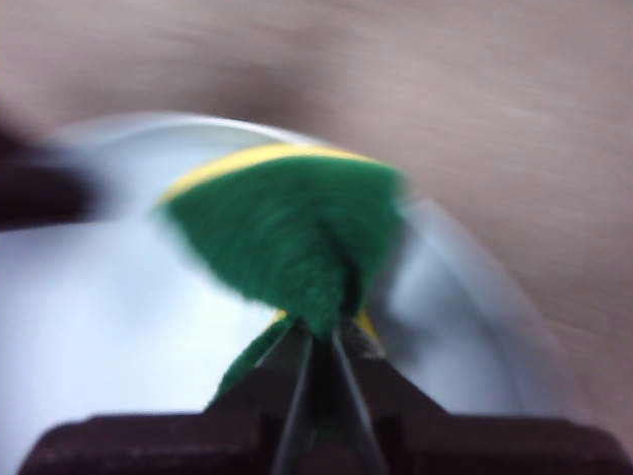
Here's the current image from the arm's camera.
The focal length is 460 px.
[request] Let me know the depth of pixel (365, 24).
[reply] Roughly 12.3 in from the viewpoint.
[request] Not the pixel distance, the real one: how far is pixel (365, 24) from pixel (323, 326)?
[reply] Best guess: 10.1 in.
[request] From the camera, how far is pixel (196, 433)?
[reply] 2.2 in from the camera.
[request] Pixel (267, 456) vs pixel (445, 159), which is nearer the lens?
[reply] Pixel (267, 456) sits closer.
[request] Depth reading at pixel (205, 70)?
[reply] About 12.2 in from the camera.
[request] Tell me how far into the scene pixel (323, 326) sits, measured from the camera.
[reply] It's roughly 4.7 in from the lens.
